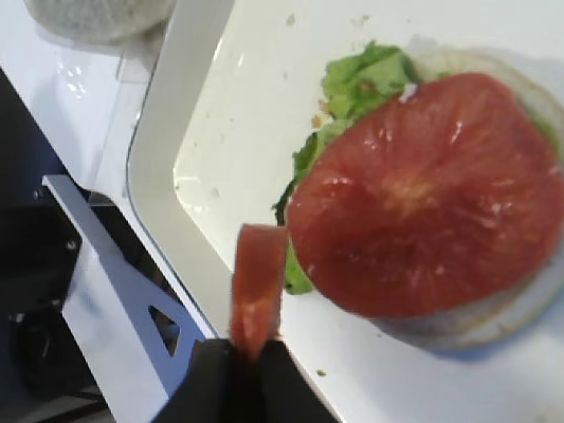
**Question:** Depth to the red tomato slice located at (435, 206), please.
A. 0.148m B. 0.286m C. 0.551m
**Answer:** A

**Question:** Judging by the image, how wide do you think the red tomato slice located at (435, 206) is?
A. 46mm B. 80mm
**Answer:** B

